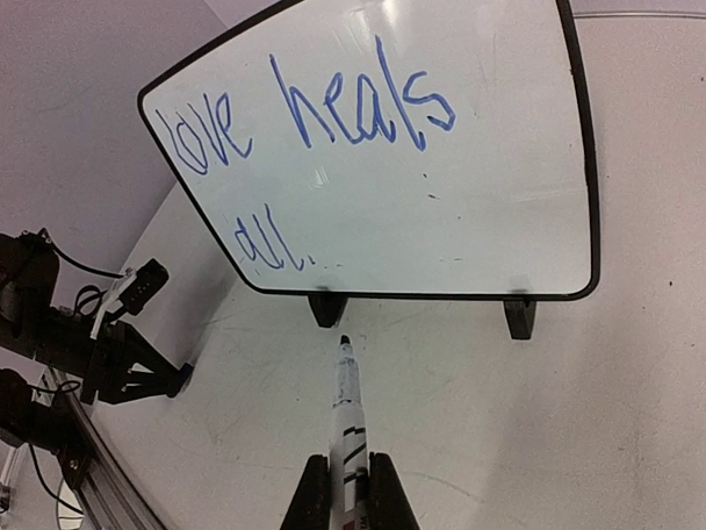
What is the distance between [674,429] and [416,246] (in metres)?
0.198

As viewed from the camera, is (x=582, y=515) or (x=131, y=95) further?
(x=131, y=95)

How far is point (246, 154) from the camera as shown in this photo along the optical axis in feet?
0.845

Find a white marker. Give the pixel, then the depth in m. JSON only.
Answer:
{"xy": [347, 412], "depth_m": 0.105}

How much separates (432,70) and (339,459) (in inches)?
6.51

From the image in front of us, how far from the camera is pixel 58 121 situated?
526 millimetres

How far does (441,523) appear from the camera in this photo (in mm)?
63

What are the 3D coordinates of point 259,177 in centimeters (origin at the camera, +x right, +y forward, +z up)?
(-6.5, 26.7, 6.1)

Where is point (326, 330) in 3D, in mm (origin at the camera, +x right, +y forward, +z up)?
(-22, 332, -55)

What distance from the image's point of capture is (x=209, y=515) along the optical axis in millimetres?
285

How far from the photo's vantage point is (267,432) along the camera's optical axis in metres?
0.306

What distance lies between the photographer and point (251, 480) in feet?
0.942

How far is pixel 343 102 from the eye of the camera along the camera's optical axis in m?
0.202

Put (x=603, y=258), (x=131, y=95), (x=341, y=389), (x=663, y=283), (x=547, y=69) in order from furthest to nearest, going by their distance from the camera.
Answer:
(x=131, y=95)
(x=603, y=258)
(x=663, y=283)
(x=547, y=69)
(x=341, y=389)

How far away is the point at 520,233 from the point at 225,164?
204mm

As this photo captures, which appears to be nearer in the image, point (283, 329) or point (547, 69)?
point (547, 69)

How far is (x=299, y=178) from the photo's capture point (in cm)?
25.3

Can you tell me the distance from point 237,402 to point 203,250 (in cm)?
24.1
